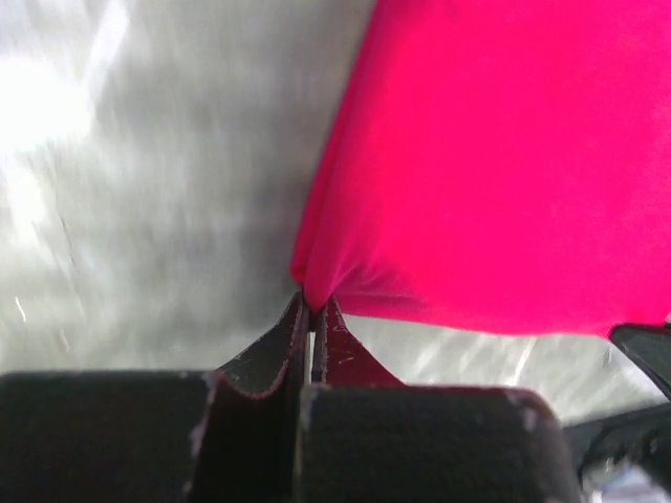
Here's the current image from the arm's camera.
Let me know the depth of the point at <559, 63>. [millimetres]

135 millimetres

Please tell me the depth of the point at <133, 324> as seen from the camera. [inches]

5.4 inches

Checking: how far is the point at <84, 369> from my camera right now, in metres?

0.139 metres

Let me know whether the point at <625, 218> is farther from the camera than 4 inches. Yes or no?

yes

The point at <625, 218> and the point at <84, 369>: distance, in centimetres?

23.3 centimetres

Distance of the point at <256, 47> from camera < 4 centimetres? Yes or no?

no

